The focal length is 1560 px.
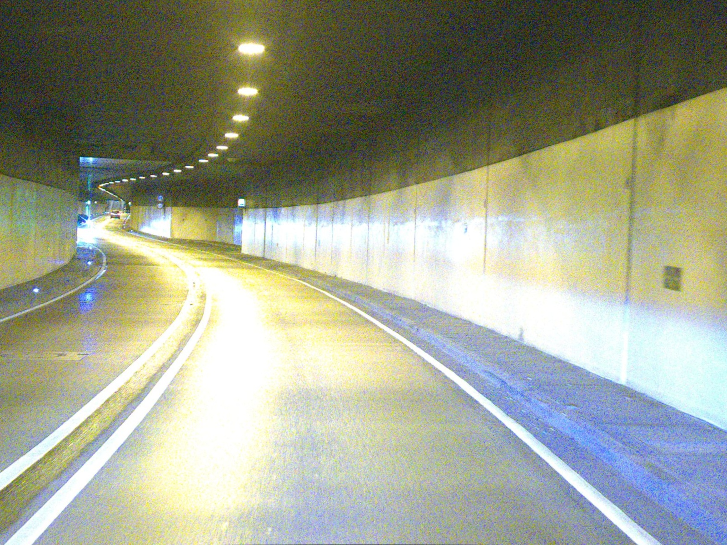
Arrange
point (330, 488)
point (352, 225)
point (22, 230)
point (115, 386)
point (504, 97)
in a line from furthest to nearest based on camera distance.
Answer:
point (352, 225) → point (22, 230) → point (504, 97) → point (115, 386) → point (330, 488)

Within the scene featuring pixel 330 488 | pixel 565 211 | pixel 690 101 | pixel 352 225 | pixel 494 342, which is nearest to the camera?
pixel 330 488

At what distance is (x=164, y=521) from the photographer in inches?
337

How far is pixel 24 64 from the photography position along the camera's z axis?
31.0 m

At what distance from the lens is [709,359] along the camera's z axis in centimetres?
1268

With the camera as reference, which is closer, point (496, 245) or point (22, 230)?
point (496, 245)

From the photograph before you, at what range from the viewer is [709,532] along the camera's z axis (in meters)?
8.24

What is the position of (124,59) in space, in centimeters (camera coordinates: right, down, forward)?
(-461, -409, 2996)

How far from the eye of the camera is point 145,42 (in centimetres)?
2712

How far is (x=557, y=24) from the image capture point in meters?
20.4

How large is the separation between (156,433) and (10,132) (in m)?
24.3

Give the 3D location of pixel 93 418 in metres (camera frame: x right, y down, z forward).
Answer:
(-2.29, 1.23, 13.19)

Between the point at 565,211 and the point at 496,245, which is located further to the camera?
the point at 496,245

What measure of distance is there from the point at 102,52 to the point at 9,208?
7.99 meters

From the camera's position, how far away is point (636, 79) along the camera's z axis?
1597cm

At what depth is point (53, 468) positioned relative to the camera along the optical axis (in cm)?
1044

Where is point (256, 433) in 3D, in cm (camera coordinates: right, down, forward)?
(-86, 128, 1244)

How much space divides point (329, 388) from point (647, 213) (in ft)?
12.0

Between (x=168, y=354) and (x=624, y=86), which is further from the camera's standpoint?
(x=168, y=354)

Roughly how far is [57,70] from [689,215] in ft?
68.3

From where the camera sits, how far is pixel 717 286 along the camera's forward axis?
1255cm

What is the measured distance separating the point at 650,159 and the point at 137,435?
603 centimetres

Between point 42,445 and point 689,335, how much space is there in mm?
5547
